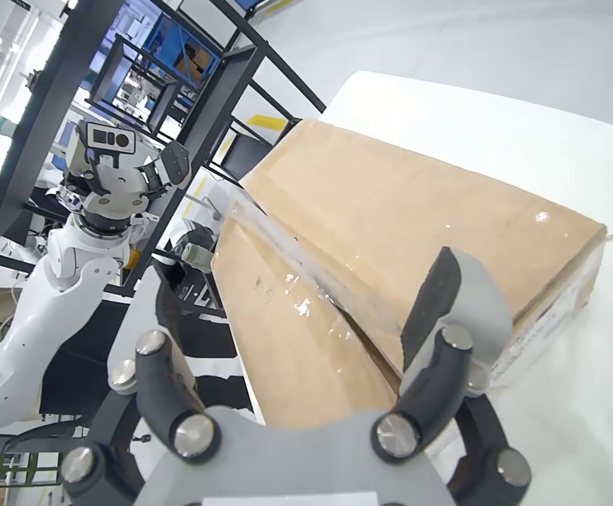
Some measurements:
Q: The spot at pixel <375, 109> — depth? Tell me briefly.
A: The spot at pixel <375, 109> appears at a camera distance of 507 millimetres.
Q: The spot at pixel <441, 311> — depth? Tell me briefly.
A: The spot at pixel <441, 311> appears at a camera distance of 80 millimetres.
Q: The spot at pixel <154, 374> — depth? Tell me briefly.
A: The spot at pixel <154, 374> appears at a camera distance of 69 millimetres.
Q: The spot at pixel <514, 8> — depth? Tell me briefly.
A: The spot at pixel <514, 8> appears at a camera distance of 1045 millimetres.
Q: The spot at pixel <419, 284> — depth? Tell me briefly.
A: The spot at pixel <419, 284> appears at a camera distance of 172 millimetres.
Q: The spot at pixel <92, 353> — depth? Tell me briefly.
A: The spot at pixel <92, 353> appears at a camera distance of 724 millimetres.
